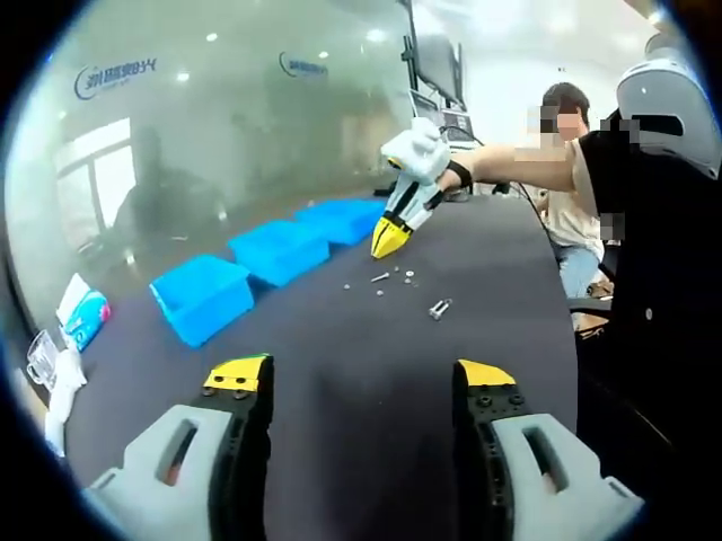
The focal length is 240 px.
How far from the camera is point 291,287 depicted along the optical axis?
0.319m

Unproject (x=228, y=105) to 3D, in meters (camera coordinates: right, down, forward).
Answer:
(-0.368, -0.413, 0.450)

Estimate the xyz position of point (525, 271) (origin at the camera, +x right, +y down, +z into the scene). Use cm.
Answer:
(22.3, 1.3, 28.7)

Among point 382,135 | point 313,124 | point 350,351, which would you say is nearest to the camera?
point 350,351

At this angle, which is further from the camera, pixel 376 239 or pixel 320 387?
pixel 376 239

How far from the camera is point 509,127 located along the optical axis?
159.2 centimetres

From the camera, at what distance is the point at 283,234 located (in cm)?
44.2

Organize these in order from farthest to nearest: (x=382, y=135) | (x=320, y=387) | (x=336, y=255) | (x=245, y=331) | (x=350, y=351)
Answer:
(x=382, y=135) > (x=336, y=255) > (x=245, y=331) > (x=350, y=351) > (x=320, y=387)

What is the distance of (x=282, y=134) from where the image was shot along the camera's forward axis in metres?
0.623

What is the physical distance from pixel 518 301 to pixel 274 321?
0.920 ft

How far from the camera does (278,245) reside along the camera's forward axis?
0.460 meters

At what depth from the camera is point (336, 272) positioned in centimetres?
34.6

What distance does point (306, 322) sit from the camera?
9.77 inches

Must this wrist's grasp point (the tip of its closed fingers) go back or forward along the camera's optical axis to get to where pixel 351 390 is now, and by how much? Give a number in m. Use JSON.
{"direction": "forward", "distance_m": 0.042}

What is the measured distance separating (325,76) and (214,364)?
932 mm

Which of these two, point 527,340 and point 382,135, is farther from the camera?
point 382,135

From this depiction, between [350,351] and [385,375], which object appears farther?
[350,351]

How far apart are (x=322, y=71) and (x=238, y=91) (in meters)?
0.359

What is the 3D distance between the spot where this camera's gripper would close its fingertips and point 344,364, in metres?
0.080

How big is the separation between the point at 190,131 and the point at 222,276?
0.406m

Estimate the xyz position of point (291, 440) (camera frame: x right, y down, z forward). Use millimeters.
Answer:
(-53, 124, 126)

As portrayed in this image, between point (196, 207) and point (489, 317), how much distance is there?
2.029ft

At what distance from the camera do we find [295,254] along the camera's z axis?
0.328 metres

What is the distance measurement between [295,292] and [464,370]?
25.4 centimetres

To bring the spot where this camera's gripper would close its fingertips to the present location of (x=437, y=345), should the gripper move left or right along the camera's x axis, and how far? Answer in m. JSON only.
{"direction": "right", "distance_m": 0.064}

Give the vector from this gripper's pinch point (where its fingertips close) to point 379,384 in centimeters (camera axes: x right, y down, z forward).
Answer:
(1.1, 4.5, 4.5)

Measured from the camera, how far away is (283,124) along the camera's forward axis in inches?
24.26
